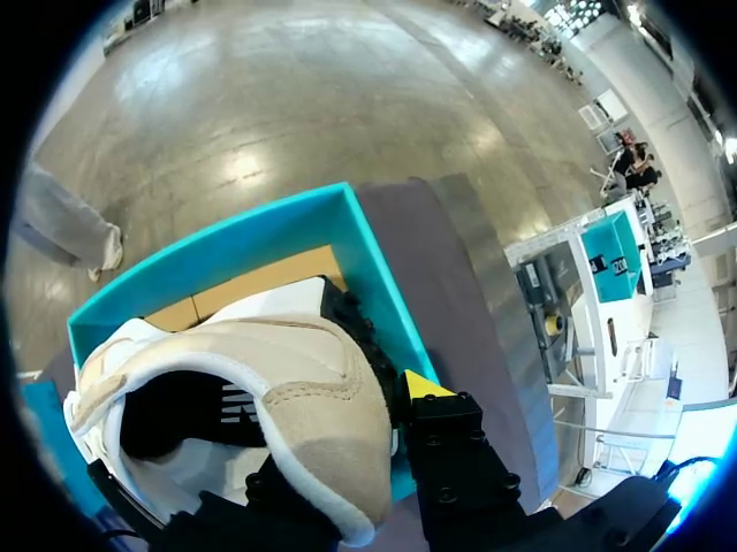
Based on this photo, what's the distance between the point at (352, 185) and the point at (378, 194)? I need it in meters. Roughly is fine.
Around 0.96m.

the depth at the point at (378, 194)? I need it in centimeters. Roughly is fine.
37cm or so.

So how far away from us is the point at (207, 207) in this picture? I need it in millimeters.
Depth: 957mm.

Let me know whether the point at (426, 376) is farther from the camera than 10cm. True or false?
true

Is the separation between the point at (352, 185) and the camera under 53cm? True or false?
false

